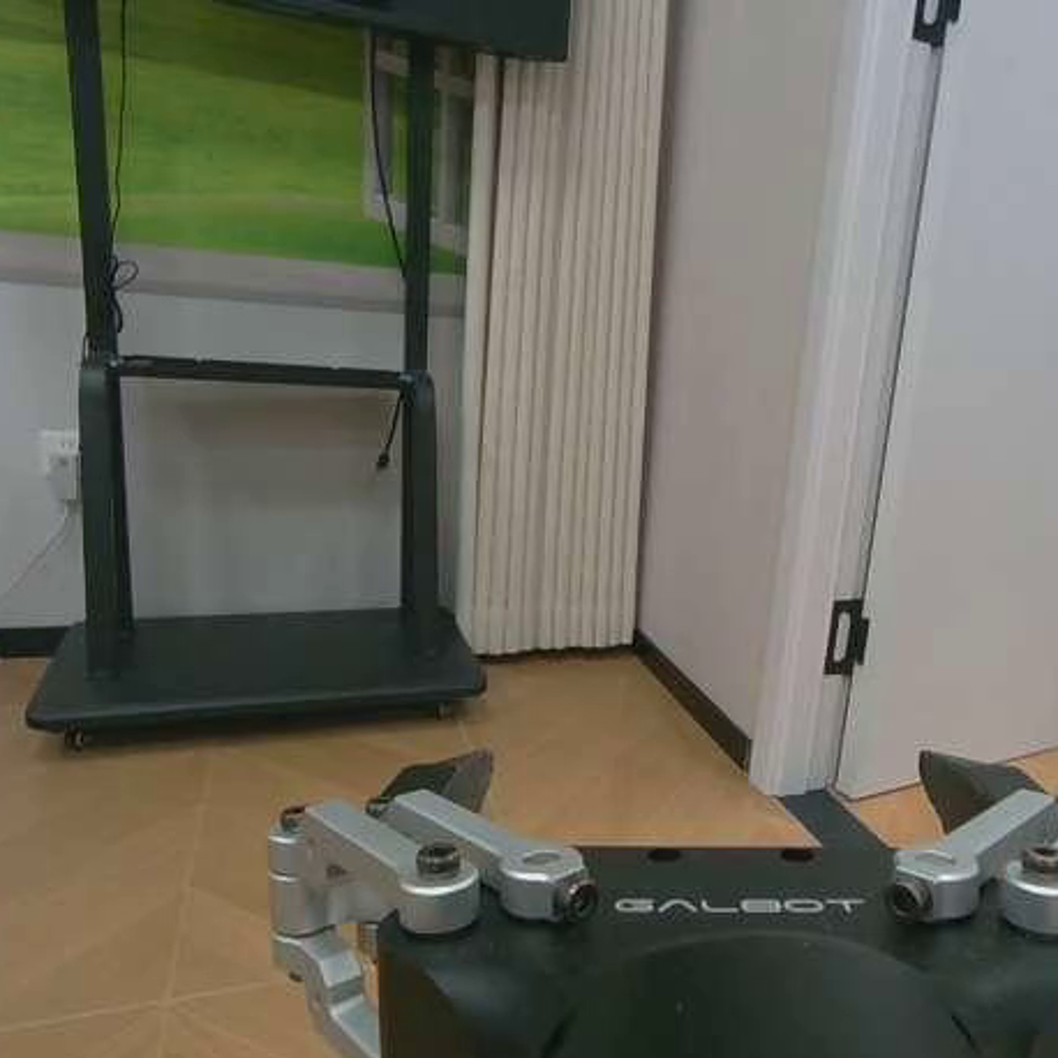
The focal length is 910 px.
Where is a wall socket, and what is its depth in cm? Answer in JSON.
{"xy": [56, 444], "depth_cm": 161.6}
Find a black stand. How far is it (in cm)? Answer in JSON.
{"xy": [123, 671], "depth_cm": 147.5}
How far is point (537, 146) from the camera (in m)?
1.643
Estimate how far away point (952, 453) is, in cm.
138.0
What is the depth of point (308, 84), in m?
1.606
